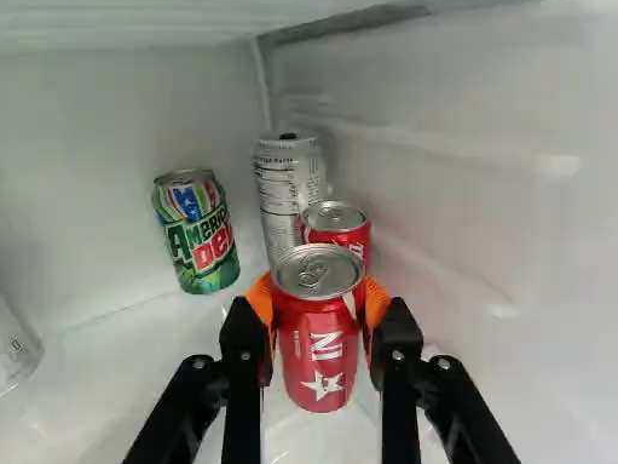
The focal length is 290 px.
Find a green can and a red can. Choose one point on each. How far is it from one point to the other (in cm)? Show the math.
Green can: pixel (189, 196), depth ~ 25.1 cm
Red can: pixel (330, 221), depth ~ 22.6 cm
Difference across the image ~ 12.4 cm
Depth difference = 25.1 - 22.6 = 2.5 cm
Straight-line distance = sqrt(difference across the image**2 + depth difference**2) = sqrt(12.4**2 + 2.5**2) = 12.6 cm
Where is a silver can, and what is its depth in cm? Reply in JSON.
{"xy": [290, 175], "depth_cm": 22.9}
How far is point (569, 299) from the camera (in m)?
0.143
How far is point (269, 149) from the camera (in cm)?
22.9
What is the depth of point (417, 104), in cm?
17.6
